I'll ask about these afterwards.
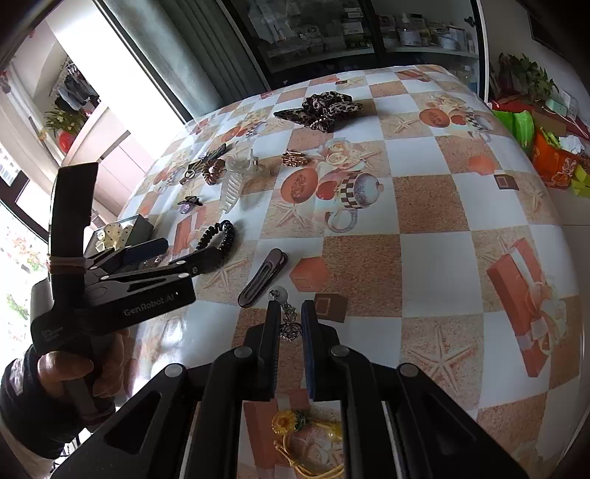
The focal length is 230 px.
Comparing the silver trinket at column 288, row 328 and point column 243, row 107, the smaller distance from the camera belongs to the silver trinket at column 288, row 328.
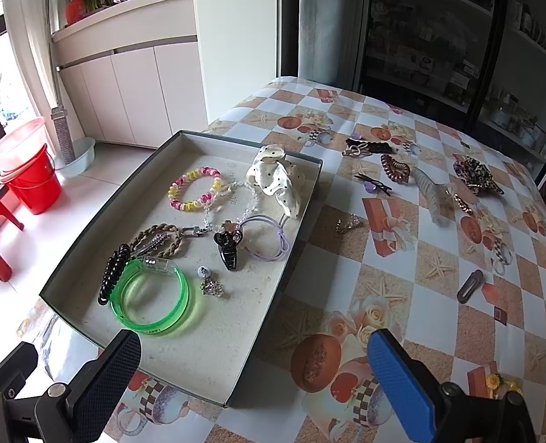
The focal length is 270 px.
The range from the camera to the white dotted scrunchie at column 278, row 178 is 27.7 cm.
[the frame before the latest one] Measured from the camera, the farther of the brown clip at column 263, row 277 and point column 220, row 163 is point column 220, row 163.
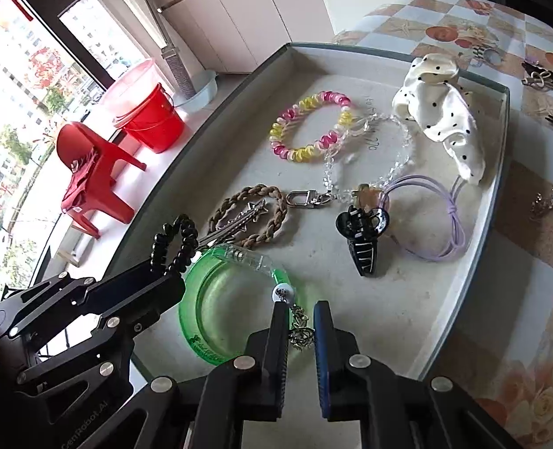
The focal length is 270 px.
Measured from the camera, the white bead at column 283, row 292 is 13.0 cm away.
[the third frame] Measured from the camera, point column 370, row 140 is 17.7 cm away.
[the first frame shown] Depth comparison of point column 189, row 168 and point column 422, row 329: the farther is point column 189, row 168.
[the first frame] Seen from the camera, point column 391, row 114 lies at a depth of 24.3 cm.
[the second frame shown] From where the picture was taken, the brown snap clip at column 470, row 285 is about 25.0 cm away.
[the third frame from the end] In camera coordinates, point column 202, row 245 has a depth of 23.2 cm.
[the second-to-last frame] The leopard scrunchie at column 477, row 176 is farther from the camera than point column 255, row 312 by 13.8 cm.
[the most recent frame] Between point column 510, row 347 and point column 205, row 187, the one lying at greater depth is point column 205, row 187.
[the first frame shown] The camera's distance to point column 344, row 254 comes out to 17.4 cm.
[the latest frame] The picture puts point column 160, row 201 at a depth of 20.0 cm.
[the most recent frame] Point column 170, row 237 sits 15.7 cm from the camera.
